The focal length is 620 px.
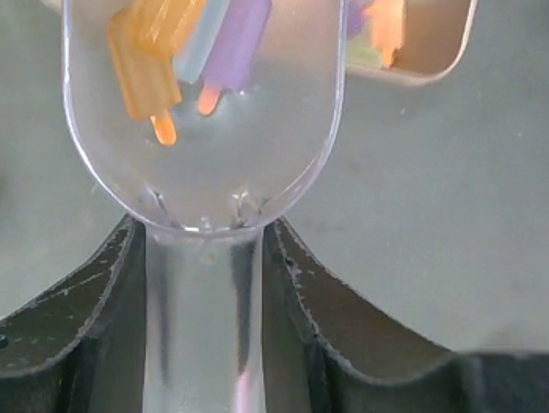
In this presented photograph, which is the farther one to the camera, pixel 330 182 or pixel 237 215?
pixel 330 182

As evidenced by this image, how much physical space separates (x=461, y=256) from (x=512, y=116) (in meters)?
0.085

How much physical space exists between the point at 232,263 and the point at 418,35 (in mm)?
209

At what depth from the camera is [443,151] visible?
349 millimetres

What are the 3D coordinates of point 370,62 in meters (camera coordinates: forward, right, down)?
(0.307, 0.048, -0.072)

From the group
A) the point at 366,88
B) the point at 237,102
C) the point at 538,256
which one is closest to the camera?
the point at 237,102

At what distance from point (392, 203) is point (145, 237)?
237 mm

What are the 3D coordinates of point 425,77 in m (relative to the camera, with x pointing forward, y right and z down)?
(0.274, 0.067, -0.057)

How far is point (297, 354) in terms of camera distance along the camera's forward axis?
0.077 metres

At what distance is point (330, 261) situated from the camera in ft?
1.110

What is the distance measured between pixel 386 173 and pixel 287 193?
8.08 inches

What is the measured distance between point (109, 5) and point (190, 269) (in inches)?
2.42

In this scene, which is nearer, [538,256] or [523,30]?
[523,30]

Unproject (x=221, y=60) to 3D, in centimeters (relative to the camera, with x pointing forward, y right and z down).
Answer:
(14.1, -1.2, -3.4)

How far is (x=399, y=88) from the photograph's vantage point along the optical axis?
12.93 inches

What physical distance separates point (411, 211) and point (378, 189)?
0.084 feet

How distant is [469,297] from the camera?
1.245 feet

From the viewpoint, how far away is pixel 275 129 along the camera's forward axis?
0.144 meters

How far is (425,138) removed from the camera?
34.2 centimetres

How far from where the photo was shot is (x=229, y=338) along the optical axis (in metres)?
0.134

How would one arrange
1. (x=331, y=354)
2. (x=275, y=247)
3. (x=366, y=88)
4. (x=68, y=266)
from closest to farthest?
(x=331, y=354) → (x=275, y=247) → (x=68, y=266) → (x=366, y=88)

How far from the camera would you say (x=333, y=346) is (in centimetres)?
7.8

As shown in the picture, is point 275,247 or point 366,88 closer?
point 275,247
